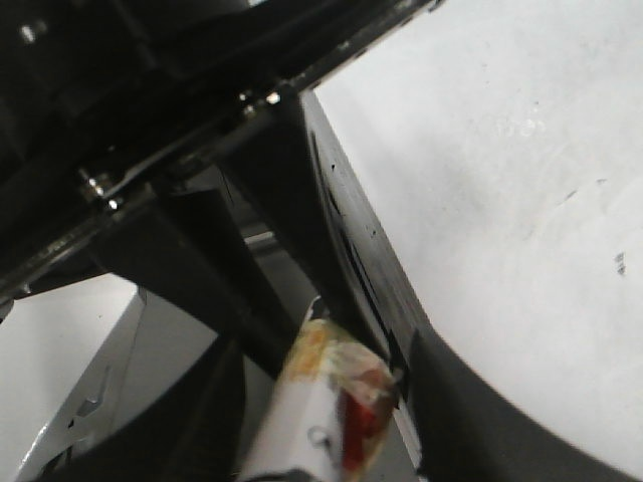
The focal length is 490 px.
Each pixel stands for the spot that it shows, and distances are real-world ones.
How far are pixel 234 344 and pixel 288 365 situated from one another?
0.016 meters

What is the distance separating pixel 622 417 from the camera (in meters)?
0.172

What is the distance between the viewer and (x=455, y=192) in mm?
248

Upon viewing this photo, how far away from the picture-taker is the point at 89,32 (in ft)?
0.314

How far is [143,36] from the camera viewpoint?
9.7cm

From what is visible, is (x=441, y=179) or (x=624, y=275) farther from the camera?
(x=441, y=179)

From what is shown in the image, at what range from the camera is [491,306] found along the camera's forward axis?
0.219m

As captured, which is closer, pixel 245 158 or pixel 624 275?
pixel 245 158

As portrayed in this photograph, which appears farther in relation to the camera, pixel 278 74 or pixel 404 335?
pixel 404 335

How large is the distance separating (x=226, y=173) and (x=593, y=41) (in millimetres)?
181

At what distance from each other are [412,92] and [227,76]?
19.6 cm

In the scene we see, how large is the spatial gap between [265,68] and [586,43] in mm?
167

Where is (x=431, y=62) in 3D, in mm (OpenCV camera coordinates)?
(61, -96, 283)

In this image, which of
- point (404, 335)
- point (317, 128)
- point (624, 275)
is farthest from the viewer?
point (317, 128)

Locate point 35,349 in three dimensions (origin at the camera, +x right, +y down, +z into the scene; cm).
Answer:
(-23.0, 9.5, 39.4)

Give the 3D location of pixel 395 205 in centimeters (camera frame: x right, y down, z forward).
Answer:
(3.9, -1.4, 27.7)

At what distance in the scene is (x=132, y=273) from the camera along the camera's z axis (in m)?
0.120

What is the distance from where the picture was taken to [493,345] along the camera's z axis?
0.701 feet

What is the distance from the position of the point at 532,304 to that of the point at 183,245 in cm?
15.0

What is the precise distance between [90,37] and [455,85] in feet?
0.683

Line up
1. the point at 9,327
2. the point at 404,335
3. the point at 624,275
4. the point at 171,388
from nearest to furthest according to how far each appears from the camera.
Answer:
the point at 171,388, the point at 624,275, the point at 404,335, the point at 9,327

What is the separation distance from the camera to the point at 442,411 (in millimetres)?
97

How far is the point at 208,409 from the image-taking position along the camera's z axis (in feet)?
0.309
